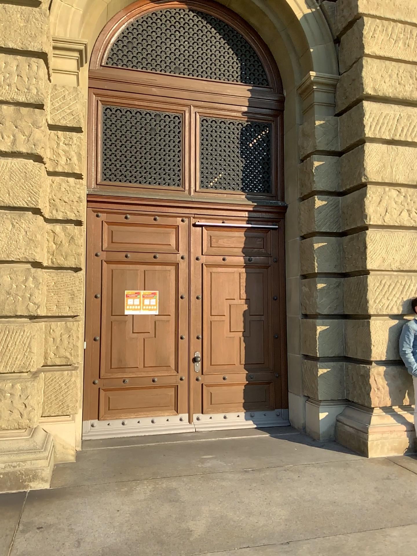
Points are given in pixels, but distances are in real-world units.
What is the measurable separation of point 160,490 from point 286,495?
3.46 feet

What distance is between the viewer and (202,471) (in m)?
4.38

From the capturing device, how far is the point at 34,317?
447 centimetres

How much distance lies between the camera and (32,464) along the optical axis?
13.2 feet

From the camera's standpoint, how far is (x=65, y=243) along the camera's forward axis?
4.96m

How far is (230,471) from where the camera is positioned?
4383mm

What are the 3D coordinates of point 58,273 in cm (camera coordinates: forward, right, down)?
(487, -157, 2)

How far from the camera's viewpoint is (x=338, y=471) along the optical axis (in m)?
4.40

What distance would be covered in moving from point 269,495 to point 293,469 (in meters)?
0.72

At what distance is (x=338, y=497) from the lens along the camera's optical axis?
376 cm

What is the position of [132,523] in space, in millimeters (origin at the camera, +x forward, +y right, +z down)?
(3314, -540, 1808)

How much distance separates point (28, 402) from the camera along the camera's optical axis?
4.35 metres

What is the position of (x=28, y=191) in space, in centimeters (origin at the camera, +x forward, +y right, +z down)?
(449, -175, -79)

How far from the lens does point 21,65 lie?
4.53 metres
